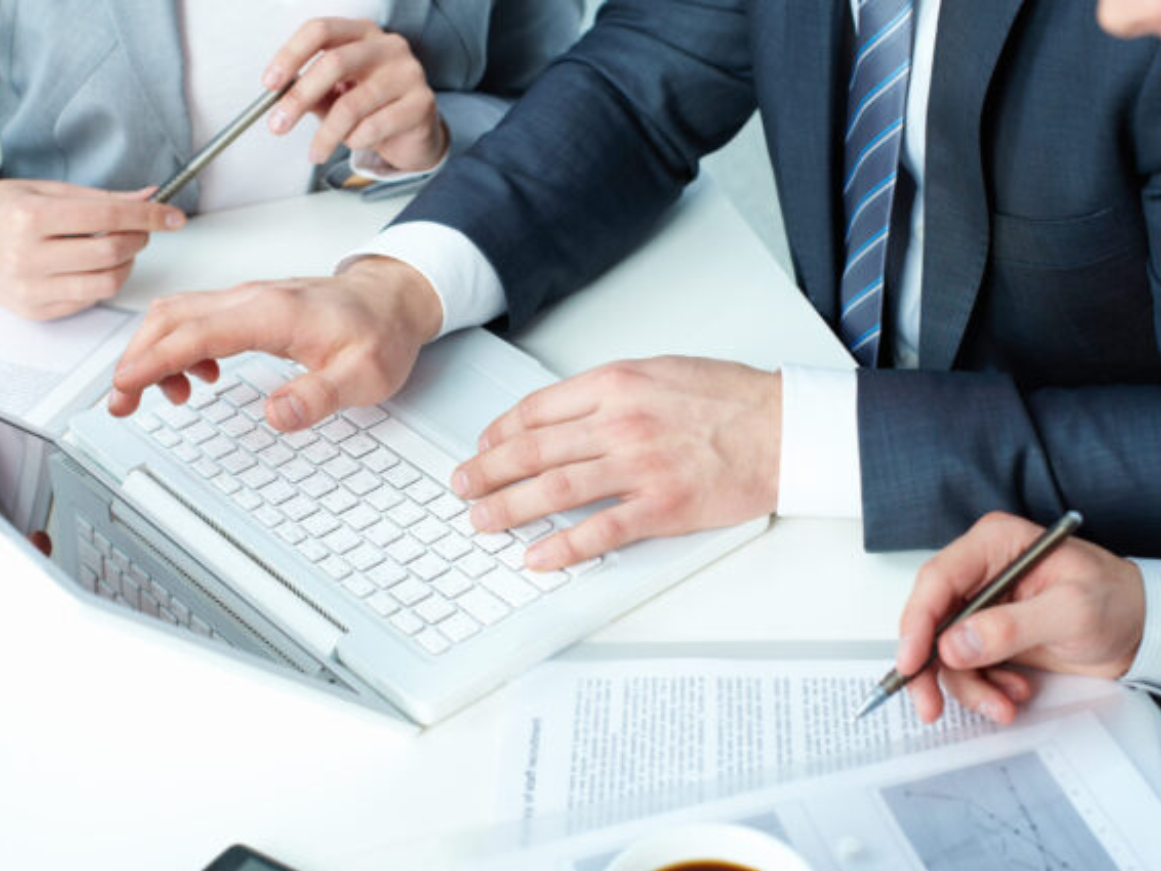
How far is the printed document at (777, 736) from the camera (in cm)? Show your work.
Endpoints: (509, 728), (995, 728)
Real span: about 25.7 cm
Span in the image = 995 - 509 = 486 px
Focal length: about 1310 px
Depth = focal length * real span / span in the image = 1310 * 25.7 / 486 = 69.3 cm
